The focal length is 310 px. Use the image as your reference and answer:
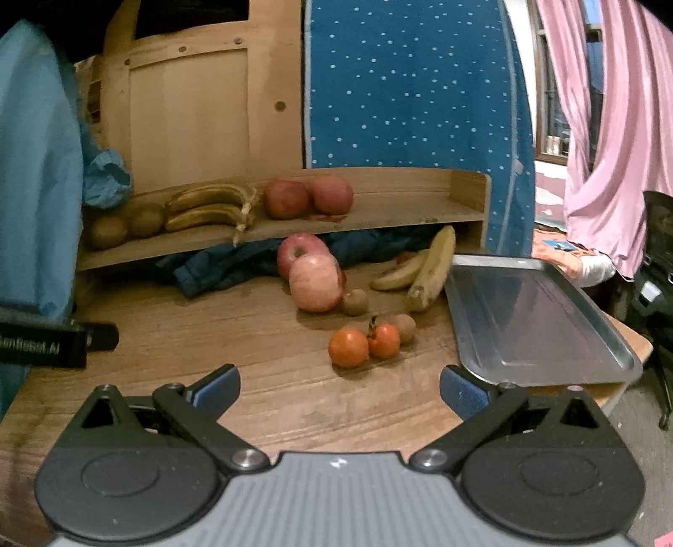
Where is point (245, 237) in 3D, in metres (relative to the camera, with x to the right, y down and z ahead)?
(-0.125, -0.074, 0.398)

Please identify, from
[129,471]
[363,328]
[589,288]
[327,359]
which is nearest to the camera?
[129,471]

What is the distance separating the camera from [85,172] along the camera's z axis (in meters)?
0.331

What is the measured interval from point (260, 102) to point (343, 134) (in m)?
0.156

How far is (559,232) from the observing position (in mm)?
1898

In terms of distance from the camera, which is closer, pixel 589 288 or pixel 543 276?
pixel 543 276

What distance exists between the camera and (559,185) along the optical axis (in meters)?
2.119

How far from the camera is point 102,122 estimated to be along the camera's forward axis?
0.351 meters

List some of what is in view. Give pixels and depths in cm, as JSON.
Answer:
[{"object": "shelf", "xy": [379, 217], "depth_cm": 46.7}, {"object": "metal tray", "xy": [589, 333], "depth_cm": 27.1}]

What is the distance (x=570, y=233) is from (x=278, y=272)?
7.445 feet

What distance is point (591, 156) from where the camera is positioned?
1.663m

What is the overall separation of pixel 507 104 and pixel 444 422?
633 mm

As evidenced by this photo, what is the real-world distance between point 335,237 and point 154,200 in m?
0.296

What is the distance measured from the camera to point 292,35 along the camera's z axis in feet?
1.263

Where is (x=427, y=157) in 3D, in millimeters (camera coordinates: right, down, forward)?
(176, -270, 564)

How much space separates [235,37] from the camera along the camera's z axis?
1.186 feet

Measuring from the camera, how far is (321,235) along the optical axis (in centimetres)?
44.2

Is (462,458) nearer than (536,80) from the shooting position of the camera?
Yes
